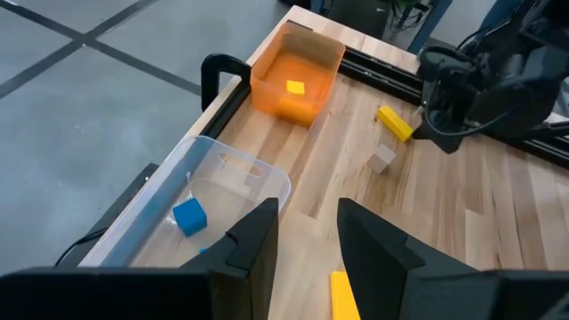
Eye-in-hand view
Is the claim 'the blue cube at pixel x=188, y=216 is not on the left side of the photo' correct? Return JSON.
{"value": "no"}
Sweeping the blue cube at pixel x=188, y=216 away from the yellow cube at pixel x=295, y=88 means moving it which way in the image, left or right? Return JSON.
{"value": "left"}
Suppose a cable pulls the yellow cube at pixel x=295, y=88 and the blue cube at pixel x=188, y=216 toward the lens at the same speed. Does the blue cube at pixel x=188, y=216 arrive first? Return JSON.
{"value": "yes"}
